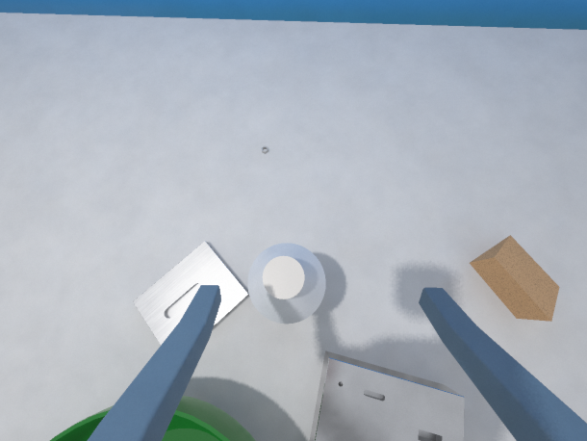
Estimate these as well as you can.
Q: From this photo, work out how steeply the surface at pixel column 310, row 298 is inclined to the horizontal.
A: 53 deg.
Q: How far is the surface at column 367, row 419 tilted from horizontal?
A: 0 deg.
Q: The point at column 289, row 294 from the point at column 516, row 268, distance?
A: 0.272 m.
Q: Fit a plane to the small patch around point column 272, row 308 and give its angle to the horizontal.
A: 53 deg.
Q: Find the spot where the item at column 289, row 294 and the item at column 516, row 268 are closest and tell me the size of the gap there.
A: 0.188 m.
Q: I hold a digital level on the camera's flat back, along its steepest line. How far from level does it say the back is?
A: 17 deg.
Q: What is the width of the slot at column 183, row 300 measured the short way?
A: 0.012 m.
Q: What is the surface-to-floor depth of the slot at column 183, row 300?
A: 0.007 m.
